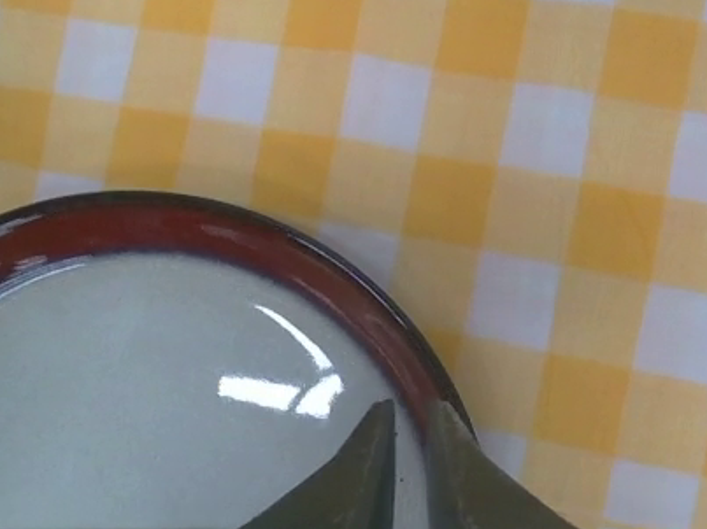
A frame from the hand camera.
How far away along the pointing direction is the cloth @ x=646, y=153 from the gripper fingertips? about 3.6 in
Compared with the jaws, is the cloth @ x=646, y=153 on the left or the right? right
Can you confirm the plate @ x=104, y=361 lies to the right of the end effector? no
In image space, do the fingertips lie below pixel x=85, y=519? no
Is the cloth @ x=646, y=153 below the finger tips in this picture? no
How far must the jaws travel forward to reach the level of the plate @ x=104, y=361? about 1.8 in
